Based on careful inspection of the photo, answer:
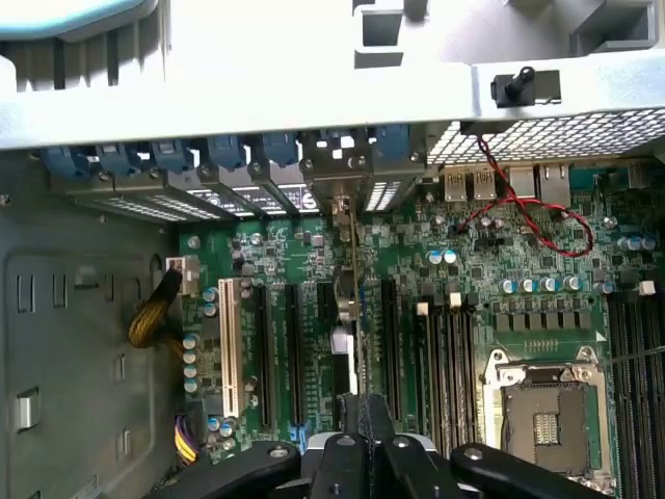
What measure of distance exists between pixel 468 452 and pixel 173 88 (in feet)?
0.407

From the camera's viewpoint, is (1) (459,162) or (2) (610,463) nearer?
(1) (459,162)

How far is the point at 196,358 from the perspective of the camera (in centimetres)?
26.6

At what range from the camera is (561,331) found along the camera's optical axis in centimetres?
26.0

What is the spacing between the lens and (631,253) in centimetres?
26.1

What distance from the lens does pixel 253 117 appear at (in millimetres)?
119

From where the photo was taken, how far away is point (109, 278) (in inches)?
8.10

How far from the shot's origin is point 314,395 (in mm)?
265

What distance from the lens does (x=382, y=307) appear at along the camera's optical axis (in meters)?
0.264

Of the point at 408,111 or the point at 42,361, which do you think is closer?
the point at 408,111

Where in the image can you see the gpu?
(353, 301)

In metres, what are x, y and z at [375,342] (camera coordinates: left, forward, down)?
(-0.028, 0.265, 0.057)

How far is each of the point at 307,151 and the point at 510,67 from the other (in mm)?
76

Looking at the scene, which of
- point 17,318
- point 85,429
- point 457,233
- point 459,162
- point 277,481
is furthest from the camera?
point 457,233

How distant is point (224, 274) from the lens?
0.271m

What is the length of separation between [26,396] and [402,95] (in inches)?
6.61

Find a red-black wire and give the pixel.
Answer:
(531, 224)

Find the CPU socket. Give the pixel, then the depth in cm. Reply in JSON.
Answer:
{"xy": [540, 416], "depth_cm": 25.8}

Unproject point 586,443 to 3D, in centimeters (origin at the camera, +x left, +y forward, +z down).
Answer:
(-16.2, 25.6, 12.0)

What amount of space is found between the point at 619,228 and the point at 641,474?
155 mm
